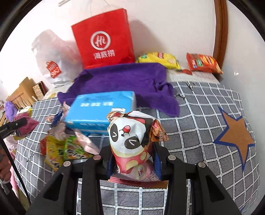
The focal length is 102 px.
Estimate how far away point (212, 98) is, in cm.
25.1
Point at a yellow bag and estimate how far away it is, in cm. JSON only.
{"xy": [159, 59], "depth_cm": 37.6}
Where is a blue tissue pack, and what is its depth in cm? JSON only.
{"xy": [101, 111], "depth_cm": 19.1}
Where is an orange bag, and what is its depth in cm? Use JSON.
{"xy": [204, 63], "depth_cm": 35.3}
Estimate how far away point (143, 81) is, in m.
0.331
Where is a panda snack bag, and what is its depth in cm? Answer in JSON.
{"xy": [130, 140], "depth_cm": 7.6}
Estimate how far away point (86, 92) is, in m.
0.338
